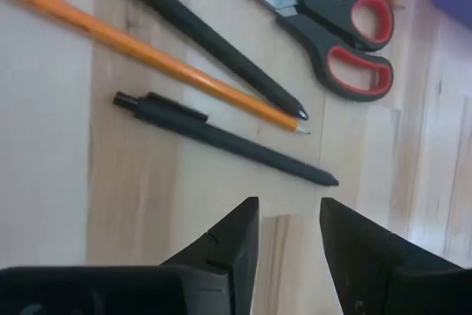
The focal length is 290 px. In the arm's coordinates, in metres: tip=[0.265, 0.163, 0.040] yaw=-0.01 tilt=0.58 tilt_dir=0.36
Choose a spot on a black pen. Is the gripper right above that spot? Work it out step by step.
Black pen: pixel (159, 110)
Where the gripper would land: (230, 179)
Error right in the picture ≈ -0.037 m
Error up in the picture ≈ 0.038 m
Picture right, in the arm's axes = (cos(yaw), sin(yaw)) = (cos(-0.01), sin(-0.01)) = (1.000, -0.010)
Picture up, in the arm's axes = (-sin(yaw), cos(yaw)) = (0.010, 1.000)
Move = error right × picture right + error up × picture up = -0.037 × (1.000, -0.010) + 0.038 × (0.010, 1.000) = (-0.037, 0.038) m
Goal = tip + move = (0.265, 0.163) + (-0.037, 0.038) = (0.228, 0.201) m
Distance to move = √((-0.037)² + 0.038²) = 0.053 m
Lined up (within 0.02 m)? 0.053 ≥ 0.02, so no
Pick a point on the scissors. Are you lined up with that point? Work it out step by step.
Scissors: pixel (316, 20)
Where the gripper would land: (230, 179)
Error right in the picture ≈ 0.057 m
Error up in the picture ≈ 0.092 m
Picture right, in the arm's axes = (cos(yaw), sin(yaw)) = (cos(-0.01), sin(-0.01)) = (1.000, -0.010)
Picture up, in the arm's axes = (-sin(yaw), cos(yaw)) = (0.010, 1.000)
Move = error right × picture right + error up × picture up = 0.057 × (1.000, -0.010) + 0.092 × (0.010, 1.000) = (0.058, 0.091) m
Goal = tip + move = (0.265, 0.163) + (0.058, 0.091) = (0.323, 0.254) m
Distance to move = √(0.058² + 0.091²) = 0.108 m
Lined up (within 0.02 m)? 0.108 ≥ 0.02, so no
